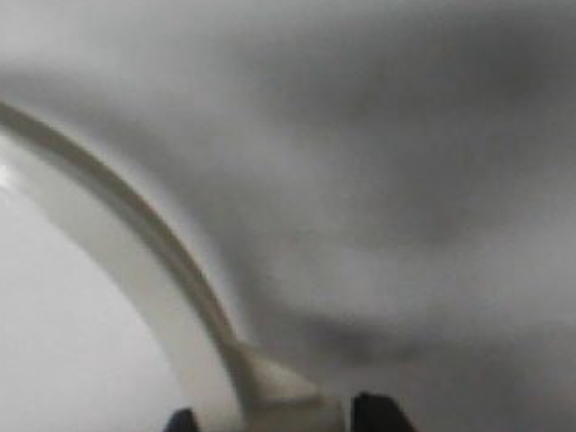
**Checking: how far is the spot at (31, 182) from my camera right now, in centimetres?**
Estimated at 10.1 cm.

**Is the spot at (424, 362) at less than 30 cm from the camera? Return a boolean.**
True

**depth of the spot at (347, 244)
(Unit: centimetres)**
I'd say 13.9 cm.

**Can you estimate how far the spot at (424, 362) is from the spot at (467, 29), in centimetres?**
I'd say 5.2 cm.

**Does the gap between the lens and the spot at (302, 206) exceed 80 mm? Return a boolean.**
True

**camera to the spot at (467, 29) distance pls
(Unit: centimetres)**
13.6 cm or so.

